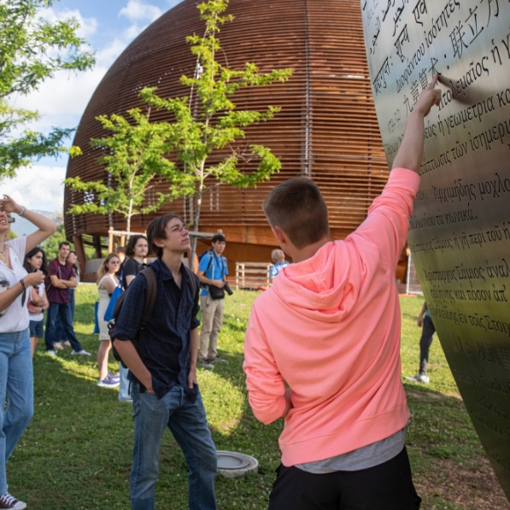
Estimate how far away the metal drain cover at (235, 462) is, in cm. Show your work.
Endpoints: (217, 463), (258, 466)
True span ≈ 33.8 cm
Span in the image = √((258 - 217)² + (466 - 463)²) = 41 px
Focal length ≈ 580 px
Distance = focal length · true span / span in the image = 580 · 33.8 / 41 = 478.1 cm
